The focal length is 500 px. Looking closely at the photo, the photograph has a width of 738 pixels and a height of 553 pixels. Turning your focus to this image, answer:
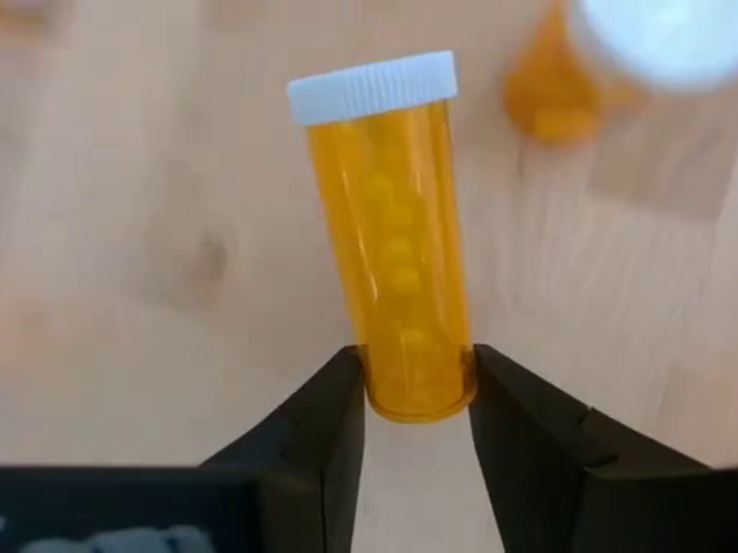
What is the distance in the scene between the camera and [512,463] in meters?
0.08

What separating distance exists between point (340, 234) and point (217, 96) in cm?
11.0

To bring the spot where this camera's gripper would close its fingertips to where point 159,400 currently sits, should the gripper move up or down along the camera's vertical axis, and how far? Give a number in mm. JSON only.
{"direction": "down", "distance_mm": 23}

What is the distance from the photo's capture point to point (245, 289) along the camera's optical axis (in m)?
0.17

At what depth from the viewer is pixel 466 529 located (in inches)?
6.73

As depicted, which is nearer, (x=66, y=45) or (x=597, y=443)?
(x=597, y=443)

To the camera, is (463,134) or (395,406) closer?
(395,406)

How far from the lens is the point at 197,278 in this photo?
16.9 cm

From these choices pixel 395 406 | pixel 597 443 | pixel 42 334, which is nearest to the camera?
pixel 597 443

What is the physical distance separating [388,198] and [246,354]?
0.11 metres

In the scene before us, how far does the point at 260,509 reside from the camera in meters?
0.04

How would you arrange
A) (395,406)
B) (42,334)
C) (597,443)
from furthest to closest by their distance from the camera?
(42,334) → (395,406) → (597,443)

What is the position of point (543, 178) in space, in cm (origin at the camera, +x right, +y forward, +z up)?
(6.0, 17.3, 3.4)

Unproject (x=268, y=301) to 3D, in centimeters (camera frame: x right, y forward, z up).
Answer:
(-3.4, 17.0, -0.9)

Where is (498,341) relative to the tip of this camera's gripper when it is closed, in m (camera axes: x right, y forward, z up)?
(0.035, 0.063, -0.003)

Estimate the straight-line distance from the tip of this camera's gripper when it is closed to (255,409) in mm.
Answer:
81

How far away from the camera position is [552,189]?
6.81 inches

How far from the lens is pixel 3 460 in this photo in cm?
16.6

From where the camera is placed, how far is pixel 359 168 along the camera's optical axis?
0.08 metres

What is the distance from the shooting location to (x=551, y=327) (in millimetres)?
173

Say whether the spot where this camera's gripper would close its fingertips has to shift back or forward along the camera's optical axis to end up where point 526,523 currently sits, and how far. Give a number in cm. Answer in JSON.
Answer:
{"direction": "back", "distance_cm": 3.5}

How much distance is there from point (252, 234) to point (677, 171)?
0.490ft

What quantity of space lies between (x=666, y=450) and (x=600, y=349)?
0.12 meters

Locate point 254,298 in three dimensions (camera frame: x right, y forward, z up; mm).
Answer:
(-39, 170, -8)

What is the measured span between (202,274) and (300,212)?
0.04m

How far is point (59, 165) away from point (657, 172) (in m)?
0.21

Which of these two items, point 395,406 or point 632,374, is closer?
point 395,406
